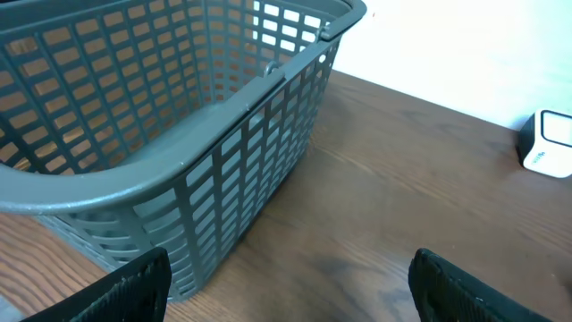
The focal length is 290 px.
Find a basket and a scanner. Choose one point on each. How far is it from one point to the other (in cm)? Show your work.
Basket: pixel (161, 125), depth ~ 50.4 cm
Scanner: pixel (546, 142), depth ~ 55.3 cm
Gap across the image ~ 71.9 cm
Depth gap = 55.3 - 50.4 = 4.9 cm
Distance = sqrt(gap across the image**2 + depth gap**2) = sqrt(71.9**2 + 4.9**2) = 72.1 cm
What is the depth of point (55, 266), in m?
0.372
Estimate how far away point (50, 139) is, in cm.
34.8
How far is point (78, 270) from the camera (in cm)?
37.1
